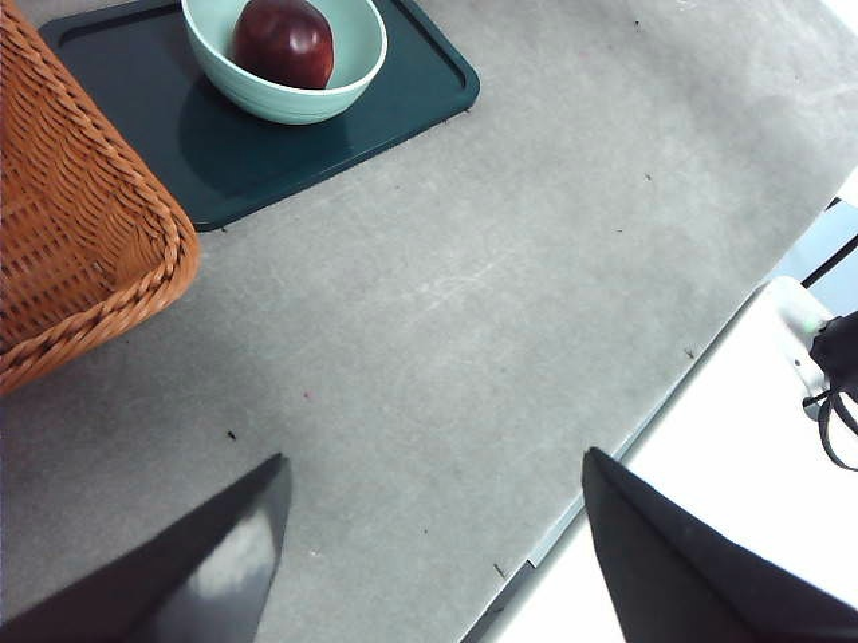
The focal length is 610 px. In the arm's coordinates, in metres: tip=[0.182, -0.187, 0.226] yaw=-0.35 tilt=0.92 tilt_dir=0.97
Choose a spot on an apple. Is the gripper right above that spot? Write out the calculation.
Apple: at (282, 36)
Spot straight below the gripper: (310, 591)
Error right in the picture ≈ -0.054 m
Error up in the picture ≈ 0.284 m
Picture right, in the arm's axes = (cos(yaw), sin(yaw)) = (cos(-0.35), sin(-0.35)) = (0.939, -0.343)
Picture up, in the arm's axes = (-sin(yaw), cos(yaw)) = (0.343, 0.939)
Move = error right * picture right + error up * picture up = -0.054 * (0.939, -0.343) + 0.284 * (0.343, 0.939) = (0.047, 0.285) m
Target = tip + move = (0.182, -0.187) + (0.047, 0.285) = (0.229, 0.098) m
Distance to move = sqrt(0.047^2 + 0.285^2) = 0.289 m
Lined up (within 0.02 m)? 0.289 >= 0.02, so no
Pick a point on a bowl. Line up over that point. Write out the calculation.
Bowl: at (355, 23)
Spot straight below the gripper: (310, 591)
Error right in the picture ≈ -0.012 m (as if seen from straight overhead; perspective puts the point's pixel right of the landing spot)
Error up in the picture ≈ 0.335 m
Picture right, in the arm's axes = (cos(yaw), sin(yaw)) = (cos(-0.35), sin(-0.35)) = (0.939, -0.343)
Picture up, in the arm's axes = (-sin(yaw), cos(yaw)) = (0.343, 0.939)
Move = error right * picture right + error up * picture up = -0.012 * (0.939, -0.343) + 0.335 * (0.343, 0.939) = (0.104, 0.319) m
Target = tip + move = (0.182, -0.187) + (0.104, 0.319) = (0.286, 0.132) m
Distance to move = sqrt(0.104^2 + 0.319^2) = 0.336 m
Lined up before moving (within 0.02 m)? 0.336 >= 0.02, so no
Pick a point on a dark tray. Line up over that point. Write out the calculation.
Dark tray: at (224, 161)
Spot straight below the gripper: (310, 591)
Error right in the picture ≈ -0.077 m
Error up in the picture ≈ 0.235 m
Picture right, in the arm's axes = (cos(yaw), sin(yaw)) = (cos(-0.35), sin(-0.35)) = (0.939, -0.343)
Picture up, in the arm's axes = (-sin(yaw), cos(yaw)) = (0.343, 0.939)
Move = error right * picture right + error up * picture up = -0.077 * (0.939, -0.343) + 0.235 * (0.343, 0.939) = (0.008, 0.247) m
Target = tip + move = (0.182, -0.187) + (0.008, 0.247) = (0.190, 0.060) m
Distance to move = sqrt(0.008^2 + 0.247^2) = 0.247 m
Lined up before moving (within 0.02 m)? 0.247 >= 0.02, so no
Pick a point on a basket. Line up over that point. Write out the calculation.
Basket: at (99, 251)
Spot straight below the gripper: (310, 591)
Error right in the picture ≈ -0.124 m
Error up in the picture ≈ 0.150 m
Picture right, in the arm's axes = (cos(yaw), sin(yaw)) = (cos(-0.35), sin(-0.35)) = (0.939, -0.343)
Picture up, in the arm's axes = (-sin(yaw), cos(yaw)) = (0.343, 0.939)
Move = error right * picture right + error up * picture up = -0.124 * (0.939, -0.343) + 0.150 * (0.343, 0.939) = (-0.065, 0.183) m
Target = tip + move = (0.182, -0.187) + (-0.065, 0.183) = (0.117, -0.004) m
Distance to move = sqrt((-0.065)^2 + 0.183^2) = 0.194 m
Lined up before moving (within 0.02 m)? 0.194 >= 0.02, so no
